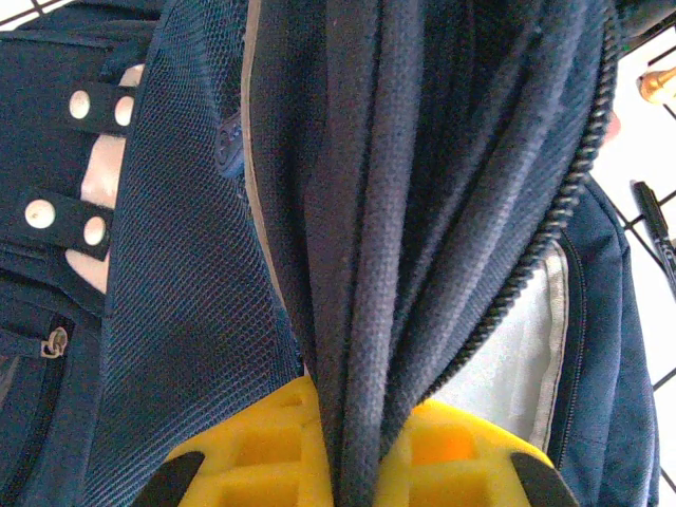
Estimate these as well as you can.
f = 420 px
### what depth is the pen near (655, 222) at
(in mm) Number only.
317

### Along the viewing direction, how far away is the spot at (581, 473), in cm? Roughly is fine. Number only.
24

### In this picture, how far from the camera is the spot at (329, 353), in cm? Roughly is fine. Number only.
7

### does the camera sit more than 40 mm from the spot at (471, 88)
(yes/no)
Yes.

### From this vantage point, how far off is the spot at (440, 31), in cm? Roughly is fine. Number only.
7

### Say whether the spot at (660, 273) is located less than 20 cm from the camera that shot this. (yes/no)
No.

